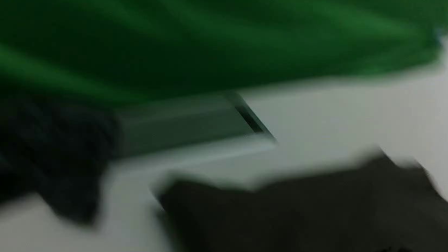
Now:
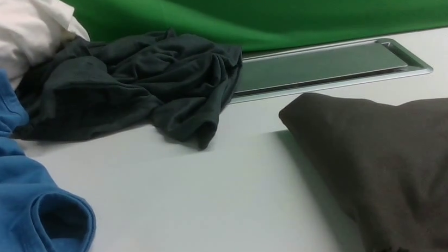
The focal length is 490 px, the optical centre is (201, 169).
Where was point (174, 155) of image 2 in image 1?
[65, 235]
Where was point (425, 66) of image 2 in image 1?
[268, 133]
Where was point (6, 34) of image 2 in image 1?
out of view
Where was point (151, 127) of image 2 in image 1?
[38, 196]
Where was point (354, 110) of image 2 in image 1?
[209, 194]
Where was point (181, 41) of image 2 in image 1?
[65, 115]
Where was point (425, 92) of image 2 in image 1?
[268, 160]
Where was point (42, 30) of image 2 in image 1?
out of view
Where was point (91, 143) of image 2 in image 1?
out of view
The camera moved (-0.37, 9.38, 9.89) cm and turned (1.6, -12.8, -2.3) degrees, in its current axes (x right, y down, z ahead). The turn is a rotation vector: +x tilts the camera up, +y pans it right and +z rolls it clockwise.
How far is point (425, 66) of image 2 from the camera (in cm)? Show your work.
Same point in image 1: (268, 133)
Lens distortion: small
With the camera's turn undone = (268, 133) rotated by (-1.6, 12.8, 2.3) degrees = (386, 150)
Parallax in y = 150 - 66 = 84 px
Pixels from centre = 150 - 169 = -19 px
Depth = (focal length * move down - pixels from centre * move ahead) / parallax = (490 * 9.38 - (-19) * 9.89) / 84 = (4596.2 - (-187.91)) / 84 = 4784.11 / 84 = 57.0 cm
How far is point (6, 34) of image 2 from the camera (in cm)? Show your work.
Same point in image 1: out of view, so can't triangulate
Estimated depth ≈ 50.0 cm
